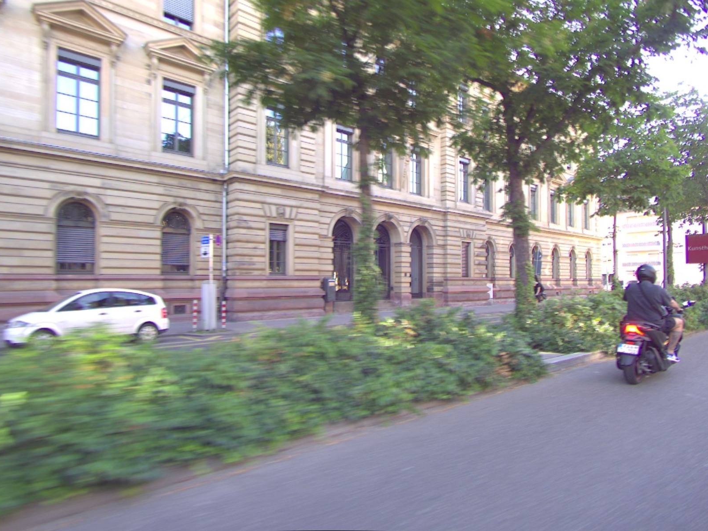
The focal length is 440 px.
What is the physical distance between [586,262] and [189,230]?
3925 cm

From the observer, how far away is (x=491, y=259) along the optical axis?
31.9 metres

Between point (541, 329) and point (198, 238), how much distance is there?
1315cm

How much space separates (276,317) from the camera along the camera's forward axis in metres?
17.8

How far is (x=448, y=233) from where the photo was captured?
2683 centimetres

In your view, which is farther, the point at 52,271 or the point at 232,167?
the point at 232,167

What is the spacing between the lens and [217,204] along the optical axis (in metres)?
17.8

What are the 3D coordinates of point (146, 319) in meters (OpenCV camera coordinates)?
(-5.75, 1.45, 11.81)

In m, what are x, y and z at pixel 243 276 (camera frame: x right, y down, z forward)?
(-4.50, 0.42, 17.51)

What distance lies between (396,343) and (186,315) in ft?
42.4

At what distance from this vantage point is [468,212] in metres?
28.1

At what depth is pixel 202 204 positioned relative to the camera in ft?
56.9

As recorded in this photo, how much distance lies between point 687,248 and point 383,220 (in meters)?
14.1

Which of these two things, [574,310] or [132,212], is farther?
[132,212]

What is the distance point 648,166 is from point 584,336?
9.04 m

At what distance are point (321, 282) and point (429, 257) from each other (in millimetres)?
8306

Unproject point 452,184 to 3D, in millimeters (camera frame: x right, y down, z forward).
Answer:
(6078, -4815, 27413)

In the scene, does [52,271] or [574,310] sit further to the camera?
[52,271]

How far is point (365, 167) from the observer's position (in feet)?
23.3

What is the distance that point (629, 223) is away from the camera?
212 ft

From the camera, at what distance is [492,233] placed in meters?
31.9

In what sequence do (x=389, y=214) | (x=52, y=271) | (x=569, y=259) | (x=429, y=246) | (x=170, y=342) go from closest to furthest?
(x=170, y=342)
(x=52, y=271)
(x=389, y=214)
(x=429, y=246)
(x=569, y=259)

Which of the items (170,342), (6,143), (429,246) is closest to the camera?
(170,342)
